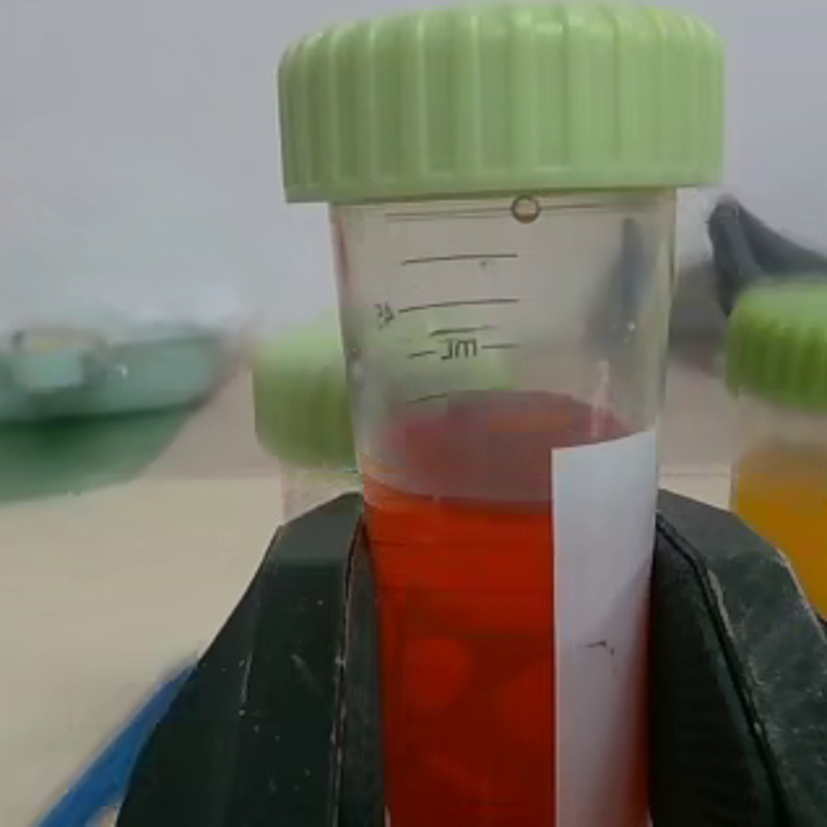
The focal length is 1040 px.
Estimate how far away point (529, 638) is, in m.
0.078
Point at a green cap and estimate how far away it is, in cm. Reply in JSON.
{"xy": [495, 94], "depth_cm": 7.0}
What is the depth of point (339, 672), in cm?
6.8
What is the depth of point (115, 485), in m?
0.430
